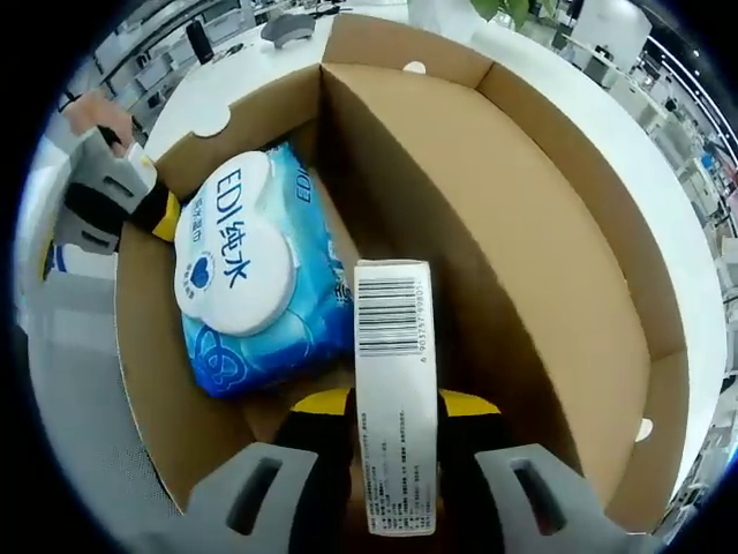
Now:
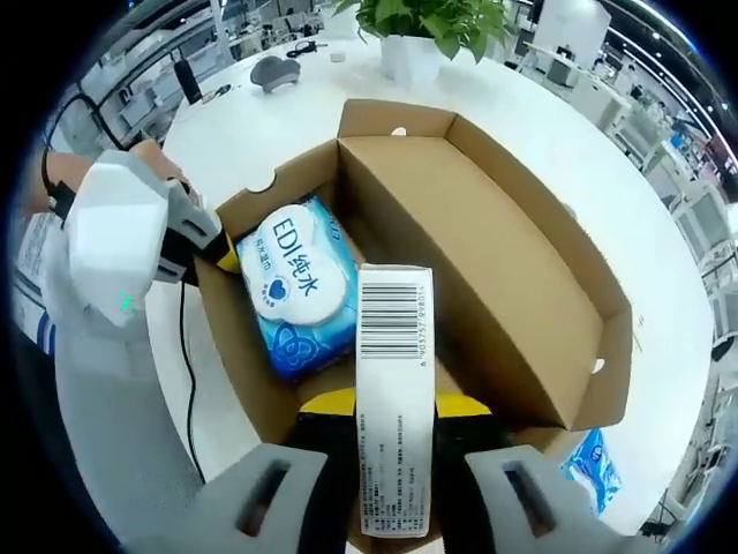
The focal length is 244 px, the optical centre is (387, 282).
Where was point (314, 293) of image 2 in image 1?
[241, 284]
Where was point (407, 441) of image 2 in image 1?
moved
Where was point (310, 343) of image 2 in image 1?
[236, 360]
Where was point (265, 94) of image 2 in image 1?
[276, 49]
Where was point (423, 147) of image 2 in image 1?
[448, 91]
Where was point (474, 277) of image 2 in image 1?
[528, 295]
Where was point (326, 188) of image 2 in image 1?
[307, 132]
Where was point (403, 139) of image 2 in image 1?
[419, 77]
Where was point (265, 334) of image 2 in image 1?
[187, 334]
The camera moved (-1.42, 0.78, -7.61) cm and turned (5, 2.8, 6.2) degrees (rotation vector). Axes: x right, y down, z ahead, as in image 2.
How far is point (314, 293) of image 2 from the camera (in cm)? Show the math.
In image 1: (241, 284)
Lens distortion: too large to triangulate
Depth: about 16.1 cm
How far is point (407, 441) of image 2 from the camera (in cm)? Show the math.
In image 1: it moved, so can't triangulate
Depth: about 7.1 cm
